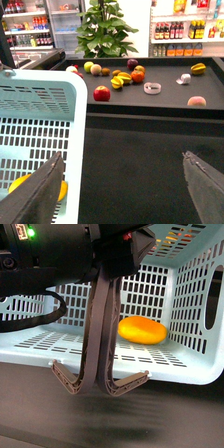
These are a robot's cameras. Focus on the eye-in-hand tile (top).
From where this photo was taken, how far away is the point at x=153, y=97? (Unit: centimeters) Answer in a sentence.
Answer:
Along the camera's viewing axis, the point at x=153, y=97 is 107.4 cm out.
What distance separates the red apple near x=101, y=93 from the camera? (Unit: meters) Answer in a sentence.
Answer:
The red apple near x=101, y=93 appears at a camera distance of 1.042 m.
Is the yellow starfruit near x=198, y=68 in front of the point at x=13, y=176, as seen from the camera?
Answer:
nope
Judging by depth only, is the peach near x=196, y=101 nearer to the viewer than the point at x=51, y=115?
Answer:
nope
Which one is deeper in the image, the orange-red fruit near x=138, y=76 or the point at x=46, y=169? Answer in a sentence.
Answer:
Of the point at x=46, y=169 and the orange-red fruit near x=138, y=76, the camera is farther from the orange-red fruit near x=138, y=76.
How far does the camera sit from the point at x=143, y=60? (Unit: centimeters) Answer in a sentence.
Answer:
Relative to the camera, the point at x=143, y=60 sits at a depth of 150.3 cm.
